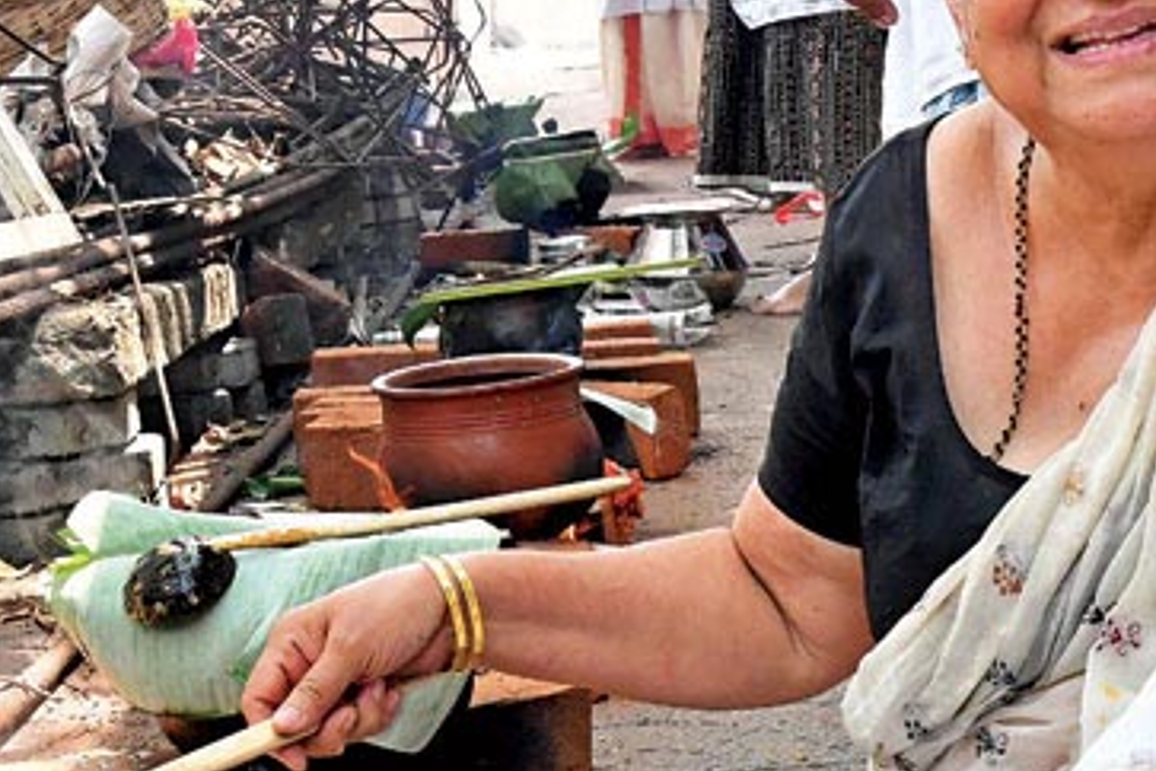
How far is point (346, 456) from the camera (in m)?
5.20
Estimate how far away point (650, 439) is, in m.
5.86
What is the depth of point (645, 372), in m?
5.93
